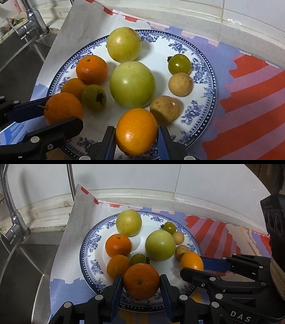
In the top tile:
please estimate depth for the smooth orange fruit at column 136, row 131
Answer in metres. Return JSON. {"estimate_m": 0.105}
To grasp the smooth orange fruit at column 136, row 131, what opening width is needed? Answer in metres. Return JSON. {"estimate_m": 0.031}
